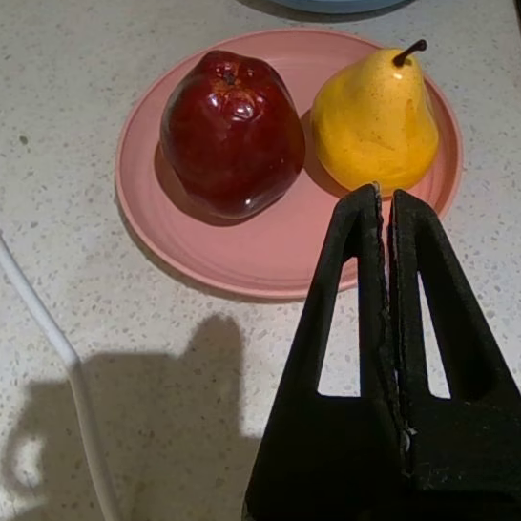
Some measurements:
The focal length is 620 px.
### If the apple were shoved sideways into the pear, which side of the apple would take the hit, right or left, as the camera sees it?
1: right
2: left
1

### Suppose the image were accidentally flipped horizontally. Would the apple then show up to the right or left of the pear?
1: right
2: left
1

